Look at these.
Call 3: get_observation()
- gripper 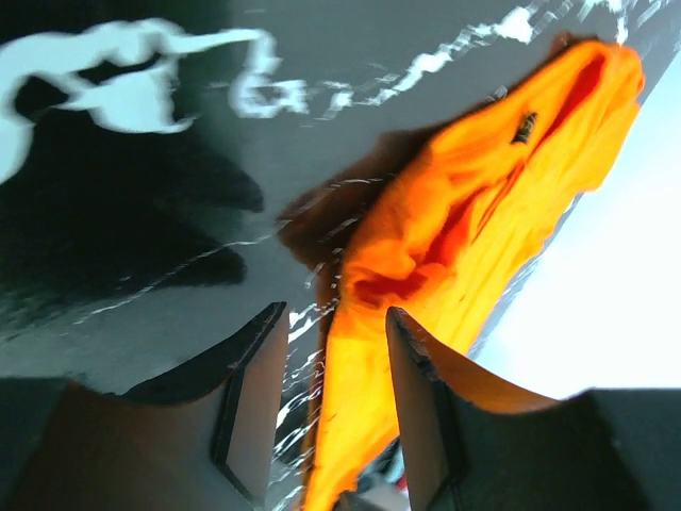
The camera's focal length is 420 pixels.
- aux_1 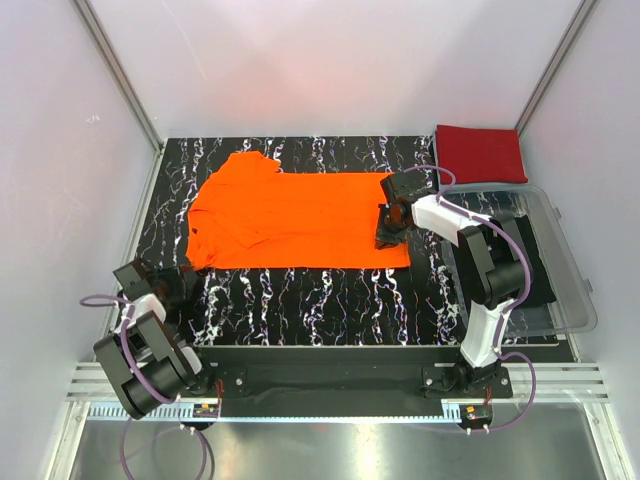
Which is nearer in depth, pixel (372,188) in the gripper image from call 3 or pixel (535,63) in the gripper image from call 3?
pixel (372,188) in the gripper image from call 3
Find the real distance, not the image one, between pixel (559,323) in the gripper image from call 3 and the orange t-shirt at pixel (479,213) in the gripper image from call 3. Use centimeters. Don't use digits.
fifty-eight centimetres
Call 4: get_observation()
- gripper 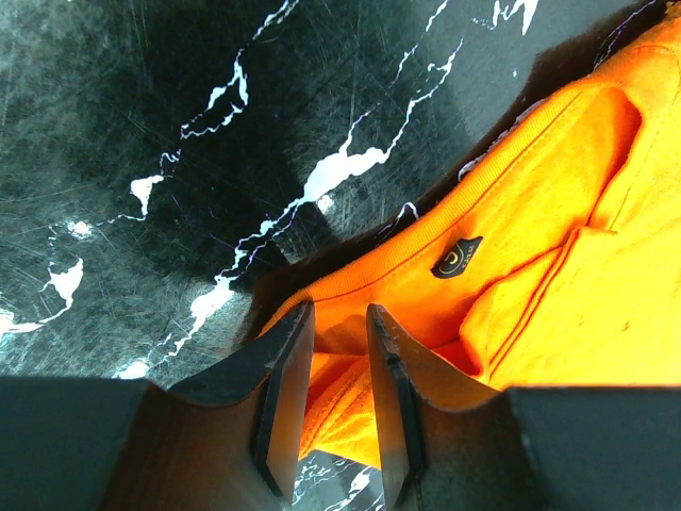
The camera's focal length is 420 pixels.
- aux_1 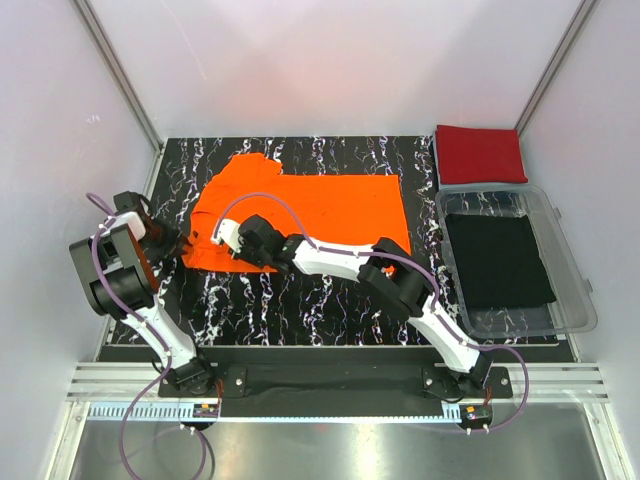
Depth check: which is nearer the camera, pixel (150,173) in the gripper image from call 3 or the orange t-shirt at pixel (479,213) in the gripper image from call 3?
pixel (150,173) in the gripper image from call 3
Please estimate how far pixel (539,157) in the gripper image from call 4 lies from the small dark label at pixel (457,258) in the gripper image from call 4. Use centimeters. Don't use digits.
four centimetres
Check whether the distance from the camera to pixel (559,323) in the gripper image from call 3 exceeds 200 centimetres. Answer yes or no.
no
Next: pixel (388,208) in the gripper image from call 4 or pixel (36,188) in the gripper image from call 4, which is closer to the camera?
pixel (36,188) in the gripper image from call 4
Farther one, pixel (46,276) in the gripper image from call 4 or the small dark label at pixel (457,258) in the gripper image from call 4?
the small dark label at pixel (457,258) in the gripper image from call 4
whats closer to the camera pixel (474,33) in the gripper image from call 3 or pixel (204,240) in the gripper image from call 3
pixel (204,240) in the gripper image from call 3
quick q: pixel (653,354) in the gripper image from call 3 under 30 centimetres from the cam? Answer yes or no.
no
